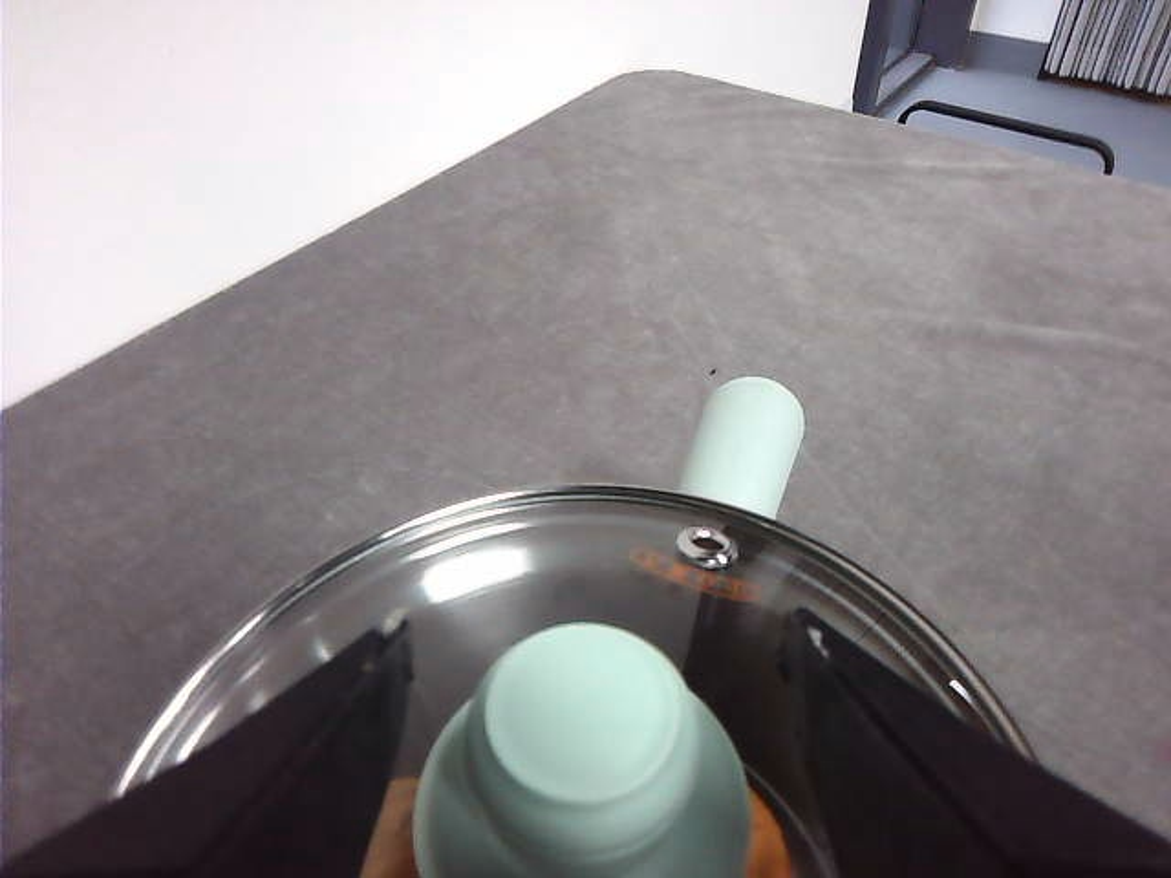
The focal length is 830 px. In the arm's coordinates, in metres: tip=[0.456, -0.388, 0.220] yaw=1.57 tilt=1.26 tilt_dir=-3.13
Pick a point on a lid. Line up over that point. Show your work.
Lid: at (705, 577)
Going straight down, the gripper lands at: (606, 639)
Error right in the image ≈ 0.020 m
Error up in the image ≈ 0.050 m
Image right, in the arm's axes = (cos(yaw), sin(yaw)) = (cos(1.57), sin(1.57)) = (0.001, 1.000)
Image up, in the arm's axes = (-sin(yaw), cos(yaw)) = (-1.000, 0.001)
Move = error right × image right + error up × image up = 0.020 × (0.001, 1.000) + 0.050 × (-1.000, 0.001) = (-0.050, 0.020) m
Goal = tip + move = (0.456, -0.388) + (-0.050, 0.020) = (0.406, -0.368) m
Length of the move = √((-0.050)² + 0.020²) = 0.054 m
Already lined up (within 0.02 m)? 0.054 ≥ 0.02, so no
